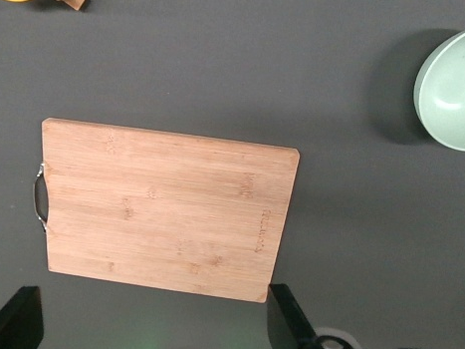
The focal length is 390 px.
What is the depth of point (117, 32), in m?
0.457
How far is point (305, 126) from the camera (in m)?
0.476
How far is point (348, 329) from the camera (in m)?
0.580
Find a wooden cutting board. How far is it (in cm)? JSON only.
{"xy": [171, 211], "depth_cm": 52.5}
